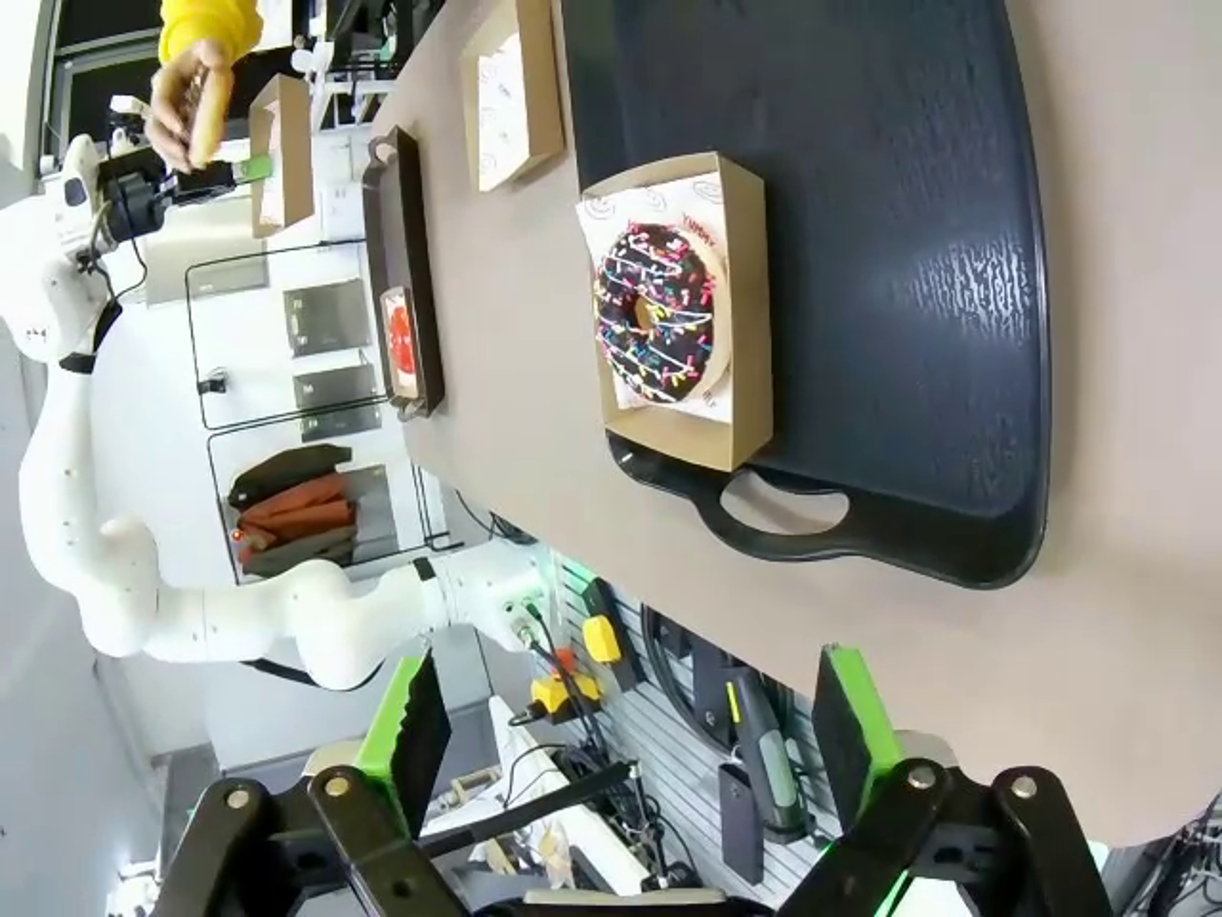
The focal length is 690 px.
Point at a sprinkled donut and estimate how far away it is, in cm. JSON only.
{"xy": [673, 352], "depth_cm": 33.4}
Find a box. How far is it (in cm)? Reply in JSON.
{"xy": [281, 199], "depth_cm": 50.4}
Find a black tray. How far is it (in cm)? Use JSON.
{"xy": [875, 113], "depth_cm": 23.7}
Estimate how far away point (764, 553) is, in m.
0.307
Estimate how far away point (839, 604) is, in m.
0.327
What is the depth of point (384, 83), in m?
2.688
